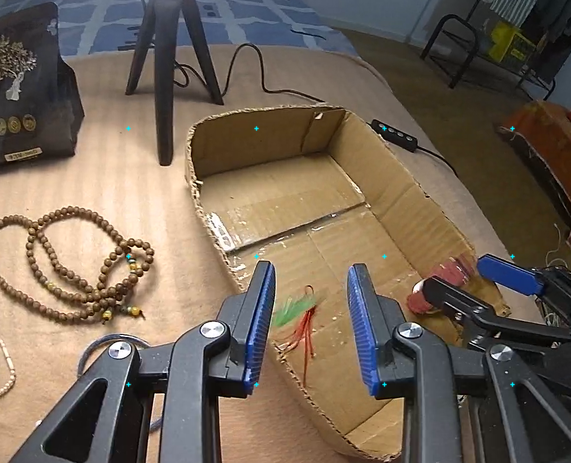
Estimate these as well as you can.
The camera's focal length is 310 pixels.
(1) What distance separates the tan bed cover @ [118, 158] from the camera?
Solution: 26.6 cm.
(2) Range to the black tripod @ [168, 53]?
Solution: 22.6 cm.
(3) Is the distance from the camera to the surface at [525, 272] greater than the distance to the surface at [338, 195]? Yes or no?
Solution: No.
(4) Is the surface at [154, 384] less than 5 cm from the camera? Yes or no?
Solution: No.
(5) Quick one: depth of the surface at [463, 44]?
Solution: 132.5 cm.
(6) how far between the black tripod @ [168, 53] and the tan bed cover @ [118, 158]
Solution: 11.2 cm.
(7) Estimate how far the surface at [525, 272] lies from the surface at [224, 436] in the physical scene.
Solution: 23.6 cm.
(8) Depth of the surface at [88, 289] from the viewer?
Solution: 19.4 cm.
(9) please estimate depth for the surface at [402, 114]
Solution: 45.4 cm.
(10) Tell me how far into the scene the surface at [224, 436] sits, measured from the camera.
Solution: 17.0 cm.
